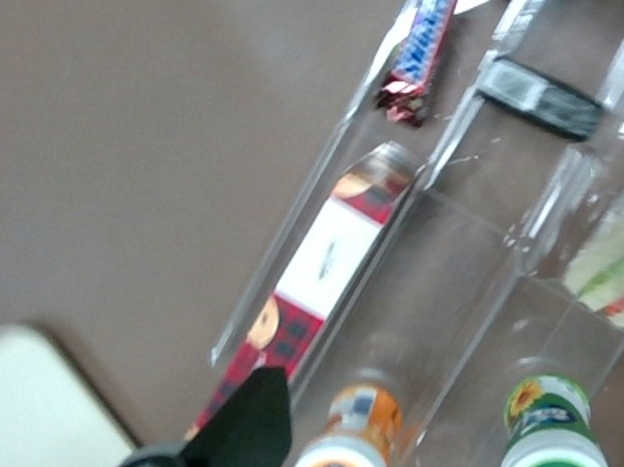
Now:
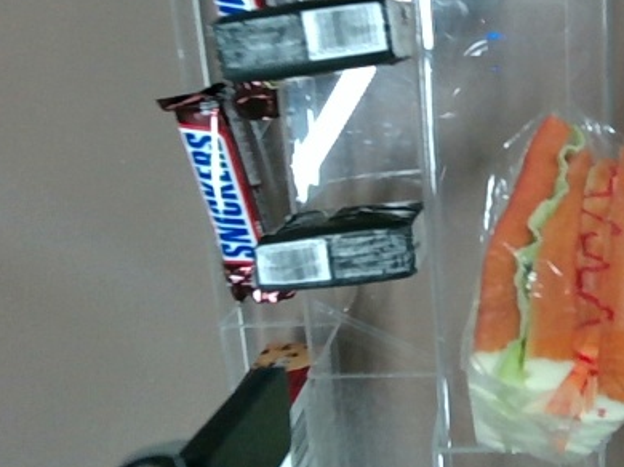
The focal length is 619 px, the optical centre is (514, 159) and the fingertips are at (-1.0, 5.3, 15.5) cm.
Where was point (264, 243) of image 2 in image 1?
[499, 62]
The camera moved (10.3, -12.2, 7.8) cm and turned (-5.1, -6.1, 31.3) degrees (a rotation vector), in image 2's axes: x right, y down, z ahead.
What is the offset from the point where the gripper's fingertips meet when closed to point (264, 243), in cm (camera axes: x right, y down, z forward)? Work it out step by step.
Match in image 1: (499, 62)
Lens distortion: small
Without the rotation = (499, 62) rotated by (5.1, 6.1, -31.3) degrees = (498, 12)
Disparity in x = 498 - 264 = 234 px
Pixels from centre = 498 - 514 = -16 px
Depth = (focal length * move right - pixels from centre * move ahead) / disparity = (619 * 10.3 - (-16) * 7.8) / 234 = (6375.7 - (-124.8)) / 234 = 6500.5 / 234 = 27.8 cm
Right of the camera = (x - centre x) * depth / focal length = (264 - 514) * 27.8 / 619 = -11.2 cm
Down from the camera = (y - centre y) * depth / focal length = (243 - 159) * 27.8 / 619 = 3.8 cm
From the fingertips = (right, down, depth) - fingertips = (-11.2, 3.8, 27.8) - (-1.0, 5.3, 15.5) = (-10.2, -1.5, 12.3) cm
Between the fingers? no
